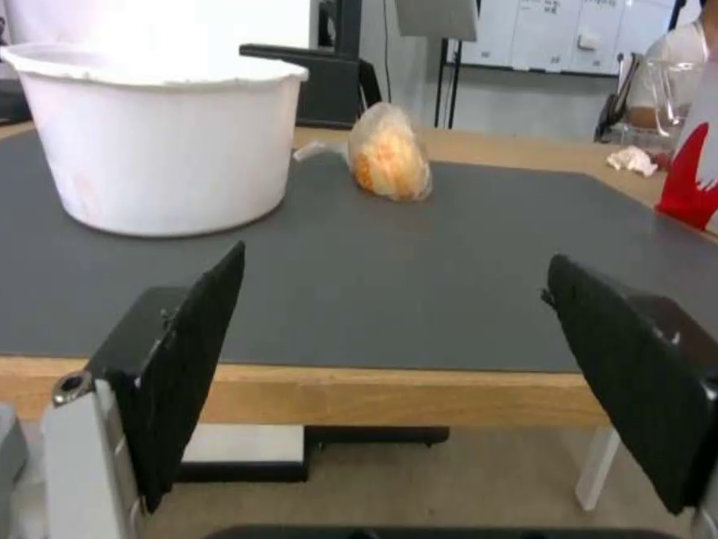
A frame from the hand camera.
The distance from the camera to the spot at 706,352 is 0.08m.
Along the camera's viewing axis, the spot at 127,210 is 0.30m out.
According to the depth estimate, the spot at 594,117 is 3.13m from the camera.
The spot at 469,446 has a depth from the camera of 1.27m.
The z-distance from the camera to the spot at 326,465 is 1.18m.
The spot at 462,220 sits 0.41m from the camera.
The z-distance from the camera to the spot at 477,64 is 2.78m.
